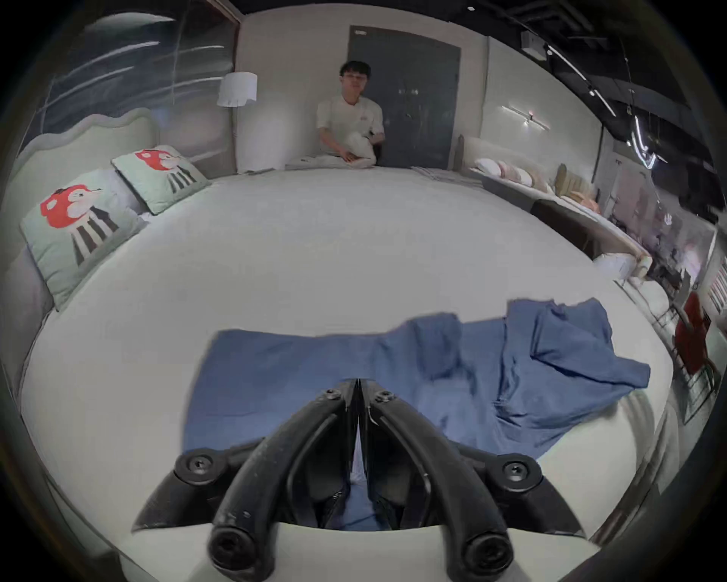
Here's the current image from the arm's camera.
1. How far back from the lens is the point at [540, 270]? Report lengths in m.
0.312 m
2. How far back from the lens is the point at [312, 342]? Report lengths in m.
0.179 m
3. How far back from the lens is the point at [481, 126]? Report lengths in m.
2.122 m
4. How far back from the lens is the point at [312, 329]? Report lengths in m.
0.191 m
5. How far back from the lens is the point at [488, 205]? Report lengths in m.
0.634 m
